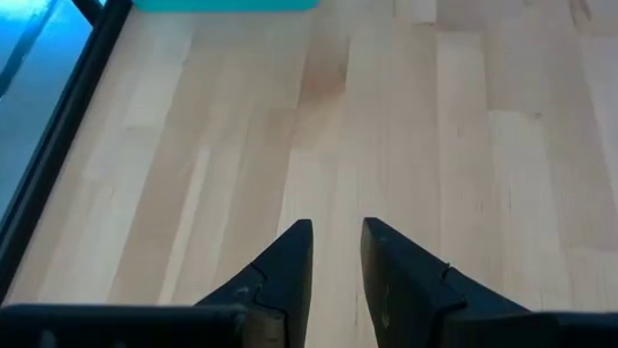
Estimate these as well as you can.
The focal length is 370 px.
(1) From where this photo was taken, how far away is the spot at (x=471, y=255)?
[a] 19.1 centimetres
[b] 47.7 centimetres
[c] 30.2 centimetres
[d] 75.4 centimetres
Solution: [c] 30.2 centimetres
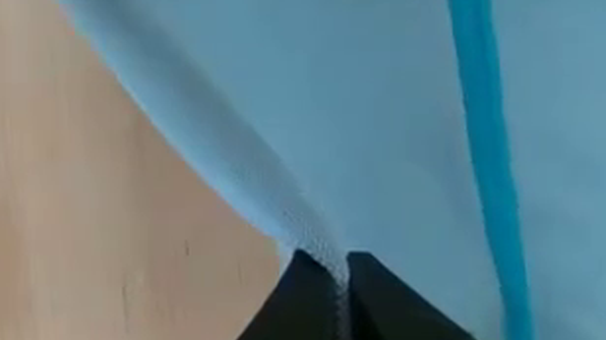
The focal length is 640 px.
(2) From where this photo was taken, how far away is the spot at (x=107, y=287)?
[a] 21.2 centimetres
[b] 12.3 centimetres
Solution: [a] 21.2 centimetres
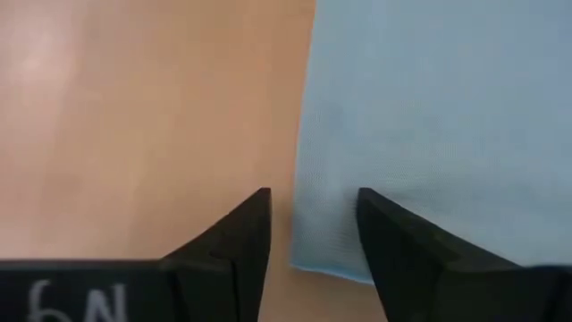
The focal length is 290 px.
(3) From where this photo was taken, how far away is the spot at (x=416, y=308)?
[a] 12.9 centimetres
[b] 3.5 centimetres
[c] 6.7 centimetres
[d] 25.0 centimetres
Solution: [c] 6.7 centimetres
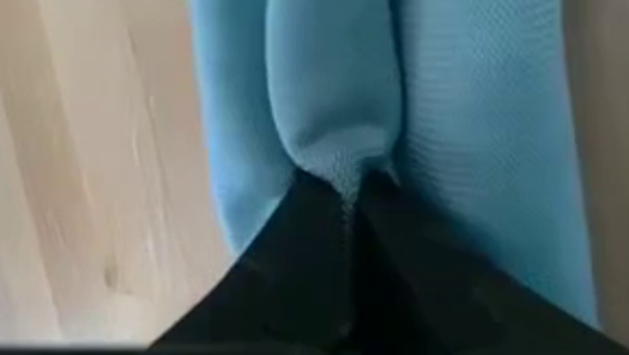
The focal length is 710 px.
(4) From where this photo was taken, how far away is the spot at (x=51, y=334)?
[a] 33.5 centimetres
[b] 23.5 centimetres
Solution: [b] 23.5 centimetres
